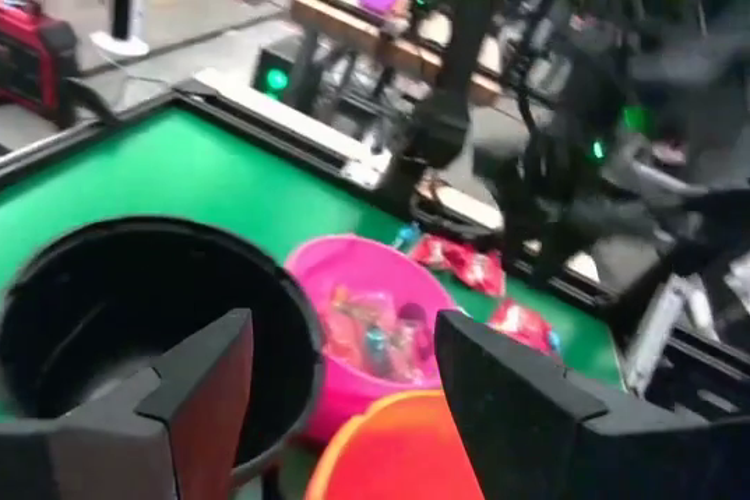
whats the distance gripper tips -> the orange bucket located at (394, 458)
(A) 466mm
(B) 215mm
B
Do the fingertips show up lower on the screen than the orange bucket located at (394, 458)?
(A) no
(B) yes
A
